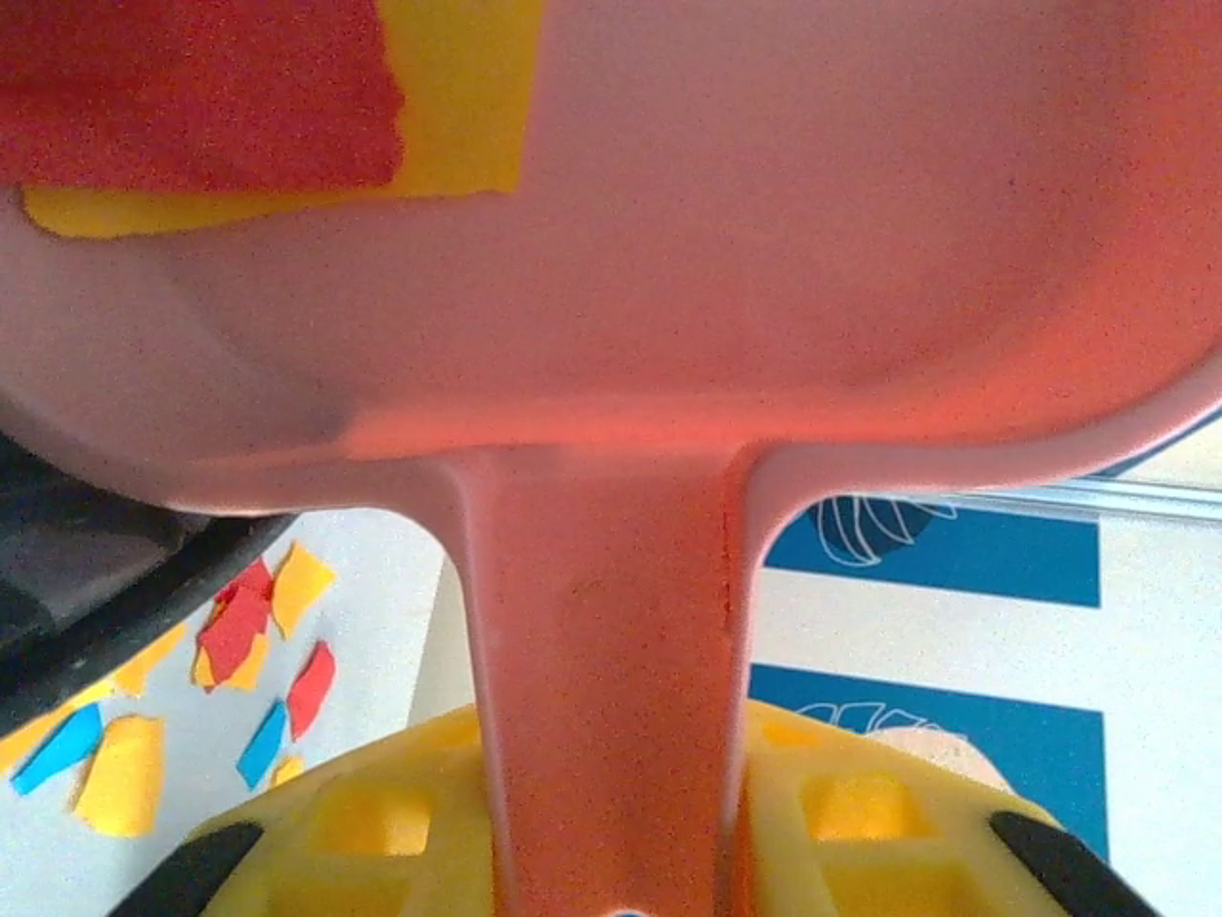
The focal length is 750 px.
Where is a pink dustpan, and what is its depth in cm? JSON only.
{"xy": [816, 249], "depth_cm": 9.5}
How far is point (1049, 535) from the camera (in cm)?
86.8
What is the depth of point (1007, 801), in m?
0.069
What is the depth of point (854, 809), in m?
0.073
